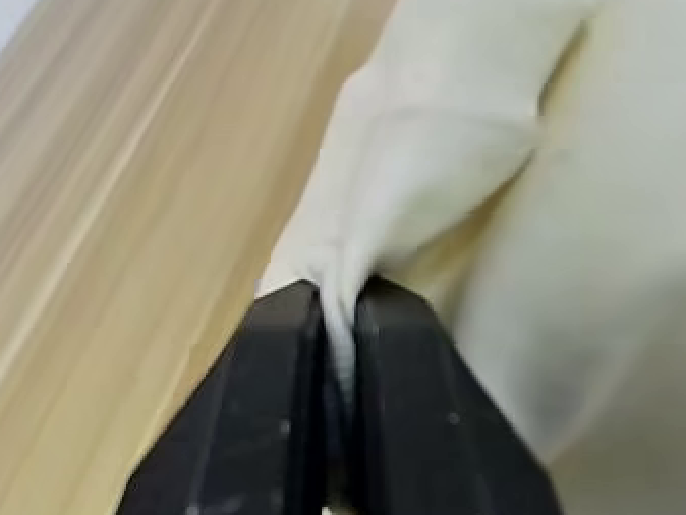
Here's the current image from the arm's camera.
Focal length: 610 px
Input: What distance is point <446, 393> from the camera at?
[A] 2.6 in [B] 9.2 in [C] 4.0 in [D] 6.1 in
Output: A
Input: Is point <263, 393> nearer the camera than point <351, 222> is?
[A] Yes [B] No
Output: A
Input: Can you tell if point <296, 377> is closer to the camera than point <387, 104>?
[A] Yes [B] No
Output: A
